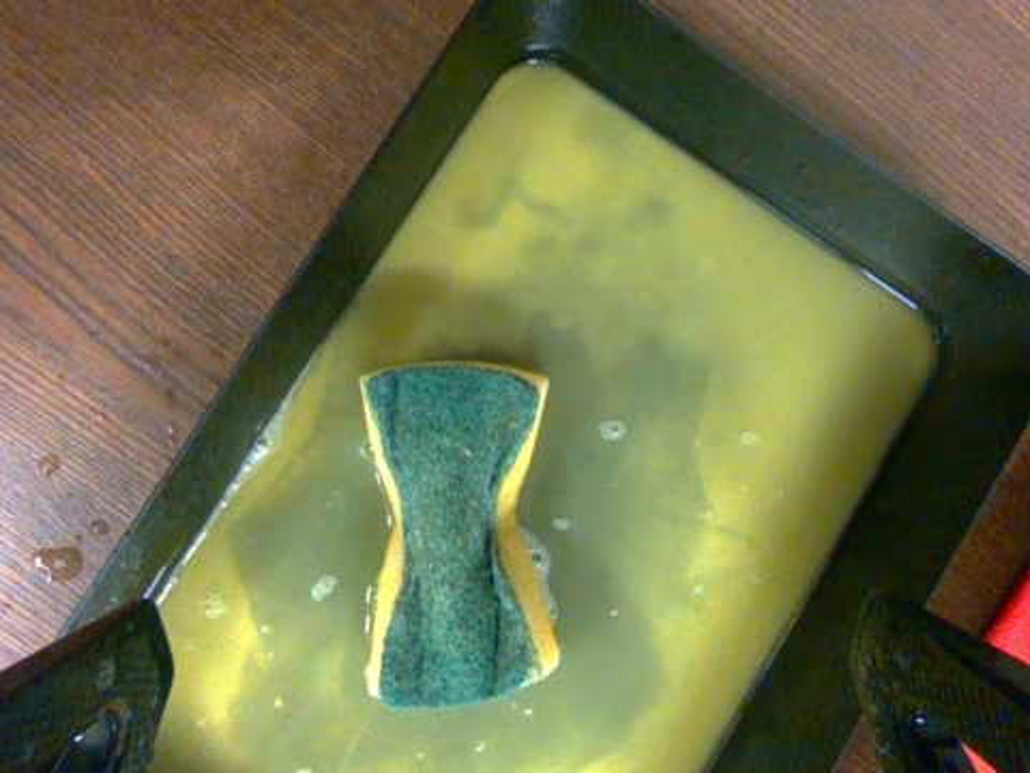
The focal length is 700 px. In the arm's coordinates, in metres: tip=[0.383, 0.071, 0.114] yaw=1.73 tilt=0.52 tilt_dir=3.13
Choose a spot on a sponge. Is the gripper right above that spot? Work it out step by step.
Sponge: at (464, 645)
Where the gripper would land: (480, 534)
Offset right in the picture ≈ -0.004 m
Offset up in the picture ≈ -0.029 m
Picture right, in the arm's axes = (cos(yaw), sin(yaw)) = (cos(1.73), sin(1.73)) = (-0.159, 0.987)
Picture up, in the arm's axes = (-sin(yaw), cos(yaw)) = (-0.987, -0.159)
Move = offset right · picture right + offset up · picture up = -0.004 · (-0.159, 0.987) + (-0.029) · (-0.987, -0.159) = (0.029, 0.001) m
Target = tip + move = (0.383, 0.071) + (0.029, 0.001) = (0.412, 0.072) m
Distance to move = √(0.029² + 0.001²) = 0.029 m
Lined up (within 0.02 m)? 0.029 ≥ 0.02, so no
